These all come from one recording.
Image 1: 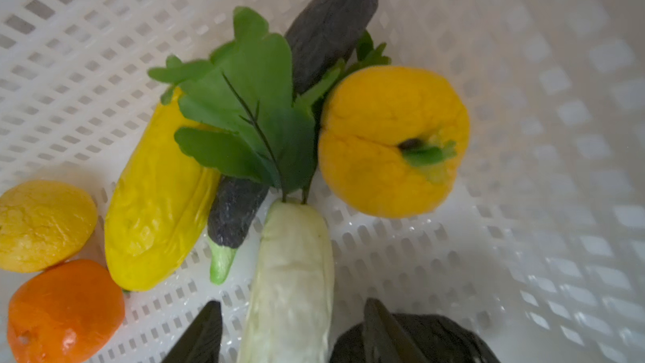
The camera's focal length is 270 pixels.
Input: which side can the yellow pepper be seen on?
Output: left
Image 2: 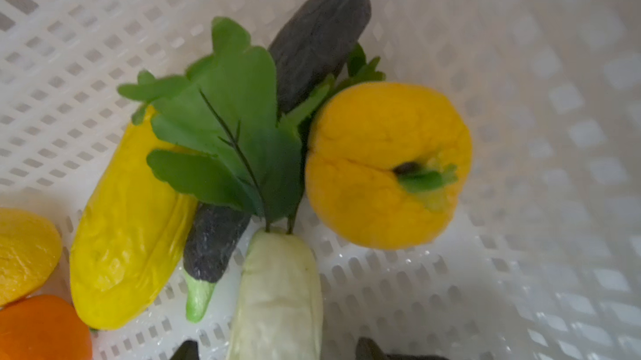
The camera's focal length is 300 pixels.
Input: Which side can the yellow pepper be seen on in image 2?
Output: left
